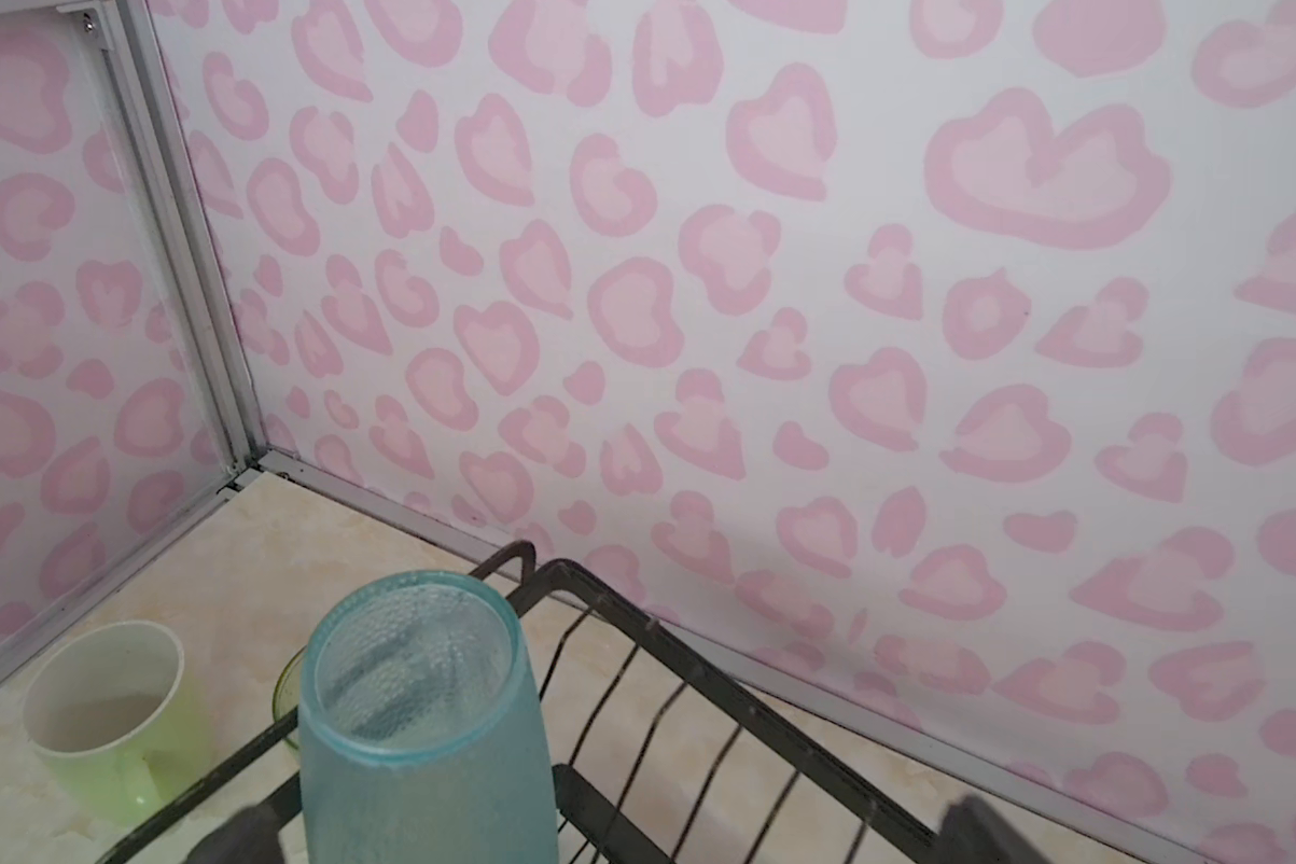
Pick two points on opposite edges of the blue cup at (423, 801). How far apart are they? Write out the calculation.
Real size ~ 6.6 cm
Opposite edges: (304, 816), (553, 786)
Size in the image = sqrt((553 - 304)**2 + (816 - 786)**2) = 251 px
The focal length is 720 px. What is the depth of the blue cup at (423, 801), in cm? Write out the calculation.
Distance = focal length * real size / size in the image = 720 * 6.6 / 251 = 18.9 cm
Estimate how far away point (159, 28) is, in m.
0.52
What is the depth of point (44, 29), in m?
0.49
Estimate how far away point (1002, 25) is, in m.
0.32
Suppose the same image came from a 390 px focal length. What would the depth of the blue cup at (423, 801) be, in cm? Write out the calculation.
Distance = focal length * real size / size in the image = 390 * 6.6 / 251 = 10.3 cm
